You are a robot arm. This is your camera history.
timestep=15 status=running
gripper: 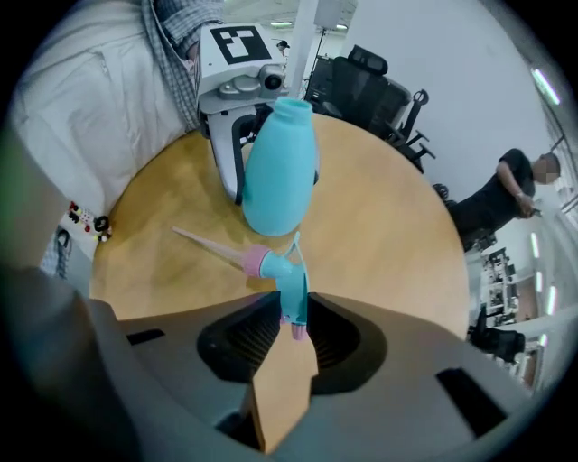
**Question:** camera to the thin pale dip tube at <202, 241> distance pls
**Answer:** Roughly 16.3 centimetres.

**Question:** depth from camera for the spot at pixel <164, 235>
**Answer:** Estimated at 15.4 centimetres.

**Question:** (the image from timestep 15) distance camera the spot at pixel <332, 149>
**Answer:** 32.3 centimetres from the camera.

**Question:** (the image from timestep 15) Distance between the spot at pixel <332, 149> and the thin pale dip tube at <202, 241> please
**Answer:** Approximately 35.8 centimetres.

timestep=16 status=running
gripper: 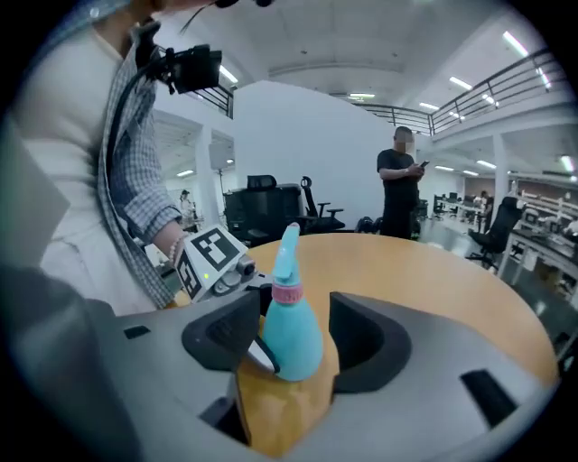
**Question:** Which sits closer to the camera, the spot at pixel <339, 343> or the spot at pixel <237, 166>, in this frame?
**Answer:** The spot at pixel <339, 343> is the nearer one.

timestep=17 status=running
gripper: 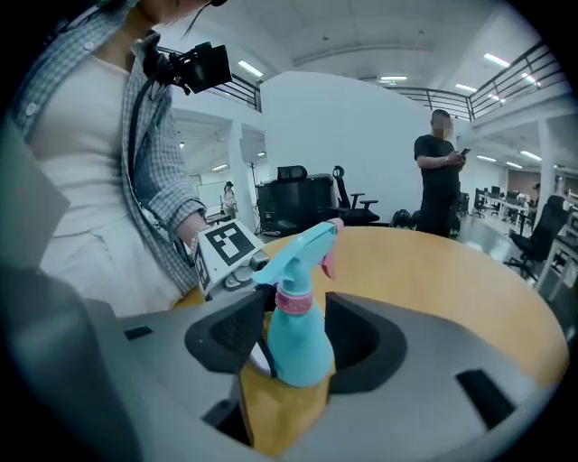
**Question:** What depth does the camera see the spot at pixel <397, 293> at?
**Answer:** It's roughly 24.2 centimetres from the lens.

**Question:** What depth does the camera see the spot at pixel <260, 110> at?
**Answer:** I'd say 303.5 centimetres.

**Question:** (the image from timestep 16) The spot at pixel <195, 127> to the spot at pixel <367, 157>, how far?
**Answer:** My estimate is 366.7 centimetres.

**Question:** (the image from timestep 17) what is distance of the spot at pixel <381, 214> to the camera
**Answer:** The depth is 233.1 centimetres.

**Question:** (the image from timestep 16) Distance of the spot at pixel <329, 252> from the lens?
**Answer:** Maybe 52.7 centimetres.

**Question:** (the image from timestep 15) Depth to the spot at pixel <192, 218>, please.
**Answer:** It's roughly 17.2 centimetres from the lens.

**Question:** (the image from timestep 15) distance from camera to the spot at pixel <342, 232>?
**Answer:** Around 22.2 centimetres.

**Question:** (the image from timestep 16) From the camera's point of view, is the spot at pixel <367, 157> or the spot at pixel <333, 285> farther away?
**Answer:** It would be the spot at pixel <367, 157>.

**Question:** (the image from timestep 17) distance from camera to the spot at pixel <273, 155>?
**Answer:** 299.0 centimetres from the camera.

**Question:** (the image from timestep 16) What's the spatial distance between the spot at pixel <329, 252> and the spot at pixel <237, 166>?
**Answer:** About 311.7 centimetres, straight-line.

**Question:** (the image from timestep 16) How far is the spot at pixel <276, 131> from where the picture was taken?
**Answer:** Close to 250.7 centimetres.

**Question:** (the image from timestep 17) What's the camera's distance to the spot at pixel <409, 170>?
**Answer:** The depth is 191.0 centimetres.

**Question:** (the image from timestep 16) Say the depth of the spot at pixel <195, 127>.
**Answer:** The depth is 217.7 centimetres.

